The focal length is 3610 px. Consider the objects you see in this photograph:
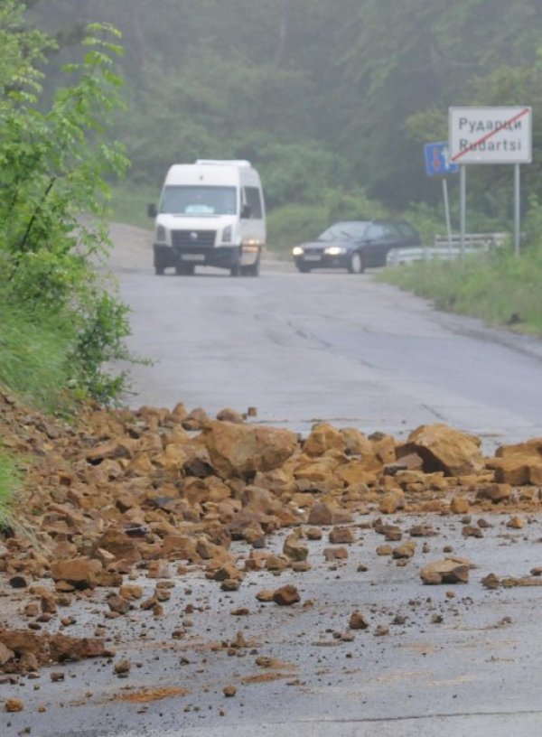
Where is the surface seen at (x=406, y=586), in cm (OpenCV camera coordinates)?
(55, 88, 1461)

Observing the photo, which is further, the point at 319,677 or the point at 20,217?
the point at 20,217

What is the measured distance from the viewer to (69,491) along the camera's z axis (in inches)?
765

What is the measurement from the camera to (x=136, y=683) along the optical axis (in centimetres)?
1169

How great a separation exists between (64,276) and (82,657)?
16129 millimetres

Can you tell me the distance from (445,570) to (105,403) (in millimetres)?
14805

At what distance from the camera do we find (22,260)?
28623mm

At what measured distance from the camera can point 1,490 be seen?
17.5m

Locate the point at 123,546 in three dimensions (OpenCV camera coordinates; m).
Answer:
(-0.66, 0.80, 16.24)

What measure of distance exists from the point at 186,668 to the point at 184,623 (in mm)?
1433

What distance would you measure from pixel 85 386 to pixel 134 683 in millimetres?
17121

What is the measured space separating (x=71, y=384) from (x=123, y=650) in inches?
598

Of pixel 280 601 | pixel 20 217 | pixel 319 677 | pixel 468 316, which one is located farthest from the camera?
pixel 468 316

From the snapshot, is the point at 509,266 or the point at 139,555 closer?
the point at 139,555

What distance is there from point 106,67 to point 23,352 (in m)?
4.44

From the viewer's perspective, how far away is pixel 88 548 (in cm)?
1629

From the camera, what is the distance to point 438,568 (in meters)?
14.7

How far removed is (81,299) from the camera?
30.0 meters

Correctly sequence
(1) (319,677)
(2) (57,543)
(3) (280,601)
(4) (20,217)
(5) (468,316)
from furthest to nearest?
(5) (468,316), (4) (20,217), (2) (57,543), (3) (280,601), (1) (319,677)

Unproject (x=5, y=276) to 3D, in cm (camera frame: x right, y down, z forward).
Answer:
(-214, -74, 2921)

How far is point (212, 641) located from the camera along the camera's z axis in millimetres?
12864

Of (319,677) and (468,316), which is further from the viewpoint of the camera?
(468,316)

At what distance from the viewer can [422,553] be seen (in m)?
16.2
